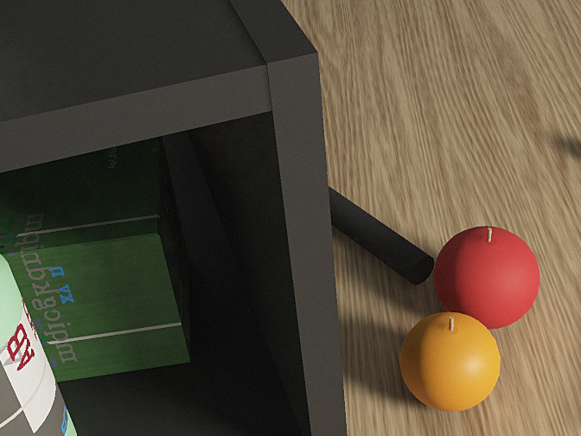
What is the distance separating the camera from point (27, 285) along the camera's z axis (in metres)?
0.312

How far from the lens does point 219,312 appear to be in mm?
370

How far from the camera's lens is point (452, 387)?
498 mm

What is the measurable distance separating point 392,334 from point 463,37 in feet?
1.490

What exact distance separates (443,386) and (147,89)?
1.158 ft

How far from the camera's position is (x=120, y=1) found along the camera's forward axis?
236mm

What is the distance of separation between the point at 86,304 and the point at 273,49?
157mm

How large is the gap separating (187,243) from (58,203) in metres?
0.095

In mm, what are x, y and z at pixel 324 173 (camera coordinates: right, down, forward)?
(9, -12, 224)

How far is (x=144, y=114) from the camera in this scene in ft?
0.653

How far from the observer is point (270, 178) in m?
0.238

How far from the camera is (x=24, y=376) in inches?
10.88

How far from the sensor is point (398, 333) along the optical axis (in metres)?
0.588

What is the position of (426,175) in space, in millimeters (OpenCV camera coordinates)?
(119, -38, 731)

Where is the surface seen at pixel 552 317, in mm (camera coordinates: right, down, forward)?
(185, 71, 586)

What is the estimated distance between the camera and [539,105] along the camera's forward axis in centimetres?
80.3
